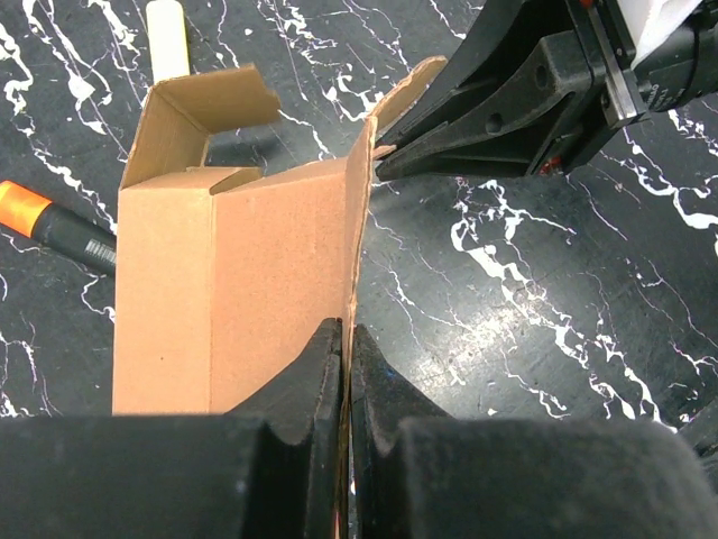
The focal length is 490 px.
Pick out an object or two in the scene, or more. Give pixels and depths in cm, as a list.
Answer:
- box [256, 257]: 19.8 cm
- orange-tipped black marker [43, 219]: 30.4 cm

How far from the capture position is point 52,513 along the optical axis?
29 millimetres

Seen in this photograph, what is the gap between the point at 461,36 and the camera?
355mm

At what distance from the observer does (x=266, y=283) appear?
7.70 inches

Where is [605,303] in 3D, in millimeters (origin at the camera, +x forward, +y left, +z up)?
(349, -177, -25)

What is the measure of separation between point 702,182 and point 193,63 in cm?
38.1

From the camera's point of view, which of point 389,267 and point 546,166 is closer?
point 546,166

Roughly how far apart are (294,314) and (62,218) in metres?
0.210

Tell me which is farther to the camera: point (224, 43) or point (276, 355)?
point (224, 43)

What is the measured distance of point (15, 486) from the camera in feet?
0.099

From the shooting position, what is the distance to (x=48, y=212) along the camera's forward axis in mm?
306

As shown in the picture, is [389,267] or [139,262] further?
[389,267]

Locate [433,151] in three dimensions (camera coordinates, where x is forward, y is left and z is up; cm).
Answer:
(23.7, -3.6, 5.8)

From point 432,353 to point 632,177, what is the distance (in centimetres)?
19.7

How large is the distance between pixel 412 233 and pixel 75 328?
0.774ft

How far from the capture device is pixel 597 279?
35.0 cm

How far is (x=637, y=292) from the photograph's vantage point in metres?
0.351

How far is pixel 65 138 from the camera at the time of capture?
0.326 meters
